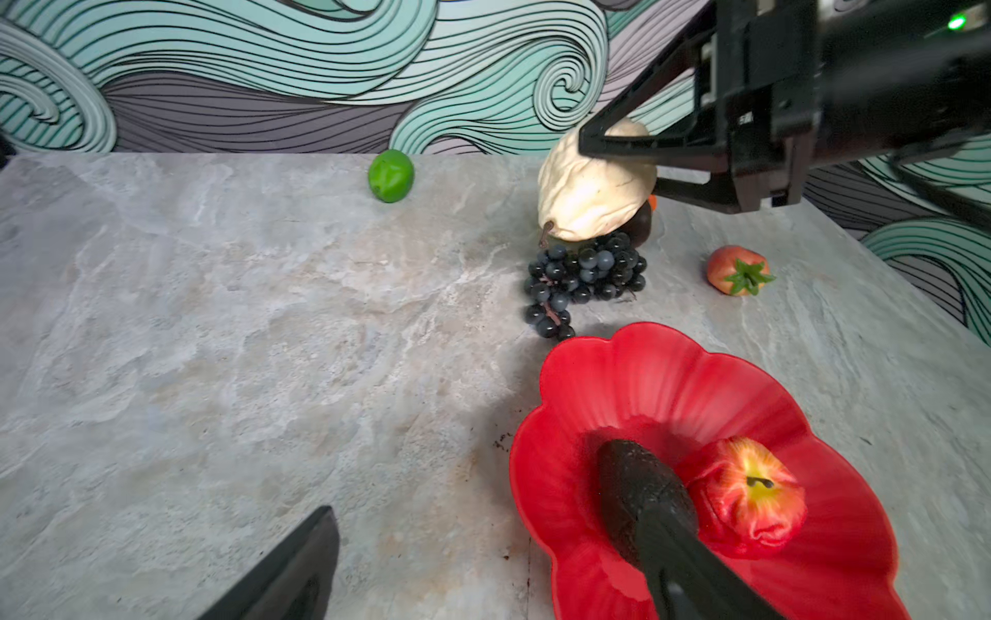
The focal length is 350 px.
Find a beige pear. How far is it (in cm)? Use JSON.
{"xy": [593, 192], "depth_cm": 20.6}
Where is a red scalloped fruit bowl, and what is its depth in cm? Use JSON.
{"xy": [641, 386], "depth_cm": 30.9}
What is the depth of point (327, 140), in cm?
50.4
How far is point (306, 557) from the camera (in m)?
0.076
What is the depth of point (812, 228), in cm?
54.3
